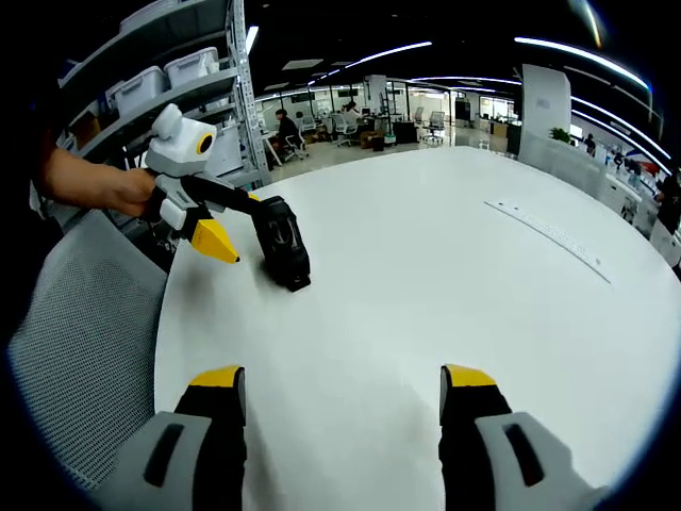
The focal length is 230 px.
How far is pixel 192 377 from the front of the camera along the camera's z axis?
0.527 feet

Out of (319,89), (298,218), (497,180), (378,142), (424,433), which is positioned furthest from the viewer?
(319,89)

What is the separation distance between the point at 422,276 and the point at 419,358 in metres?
0.099

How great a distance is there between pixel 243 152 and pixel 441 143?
4548mm

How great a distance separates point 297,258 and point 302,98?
21.608 ft

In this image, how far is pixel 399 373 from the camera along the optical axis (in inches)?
6.15

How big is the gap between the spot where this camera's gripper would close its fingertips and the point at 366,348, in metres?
0.055

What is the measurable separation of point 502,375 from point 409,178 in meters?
0.460

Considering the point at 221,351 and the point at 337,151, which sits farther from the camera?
the point at 337,151

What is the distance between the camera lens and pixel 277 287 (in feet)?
0.817

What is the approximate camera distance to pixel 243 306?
23.2cm

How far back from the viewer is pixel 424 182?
459mm

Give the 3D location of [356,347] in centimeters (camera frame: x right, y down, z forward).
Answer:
(1.1, 7.1, 18.0)

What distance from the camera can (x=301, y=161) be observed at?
3.956m

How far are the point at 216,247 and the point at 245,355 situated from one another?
10.1 cm

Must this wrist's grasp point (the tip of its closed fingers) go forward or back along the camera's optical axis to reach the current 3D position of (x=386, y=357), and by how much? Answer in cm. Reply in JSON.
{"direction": "forward", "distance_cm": 4.3}

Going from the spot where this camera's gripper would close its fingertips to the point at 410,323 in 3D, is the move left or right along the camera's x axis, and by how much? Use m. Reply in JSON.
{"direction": "right", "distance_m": 0.055}

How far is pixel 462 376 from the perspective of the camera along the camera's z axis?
0.091 meters

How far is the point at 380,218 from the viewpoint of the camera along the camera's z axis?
1.136 feet

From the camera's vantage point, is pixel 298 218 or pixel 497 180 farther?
pixel 497 180

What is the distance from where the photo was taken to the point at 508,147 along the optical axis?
362.4 centimetres

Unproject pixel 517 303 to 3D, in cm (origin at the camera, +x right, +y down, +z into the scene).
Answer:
(18.2, 4.3, 18.2)

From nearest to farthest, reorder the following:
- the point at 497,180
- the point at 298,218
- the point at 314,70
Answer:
the point at 298,218, the point at 497,180, the point at 314,70

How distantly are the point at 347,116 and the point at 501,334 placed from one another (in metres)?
5.297

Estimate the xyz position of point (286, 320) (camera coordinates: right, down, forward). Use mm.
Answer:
(-57, 57, 211)

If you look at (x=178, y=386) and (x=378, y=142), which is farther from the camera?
(x=378, y=142)

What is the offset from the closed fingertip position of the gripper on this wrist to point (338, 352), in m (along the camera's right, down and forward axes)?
(-0.009, 0.013, 0.052)
